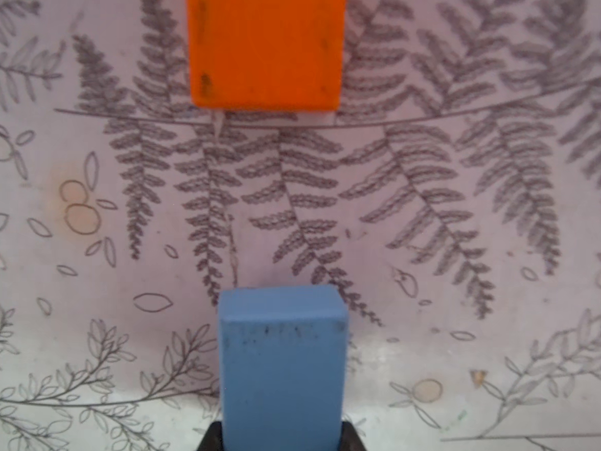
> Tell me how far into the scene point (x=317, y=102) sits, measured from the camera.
7 centimeters.
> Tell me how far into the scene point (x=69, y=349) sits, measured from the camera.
9 centimeters.
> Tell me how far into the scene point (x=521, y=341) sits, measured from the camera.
10 centimeters.
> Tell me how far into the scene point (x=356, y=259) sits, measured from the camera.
9 centimeters.
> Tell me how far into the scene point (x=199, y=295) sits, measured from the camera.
9 centimeters.
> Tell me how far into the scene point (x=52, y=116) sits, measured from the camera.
8 centimeters.
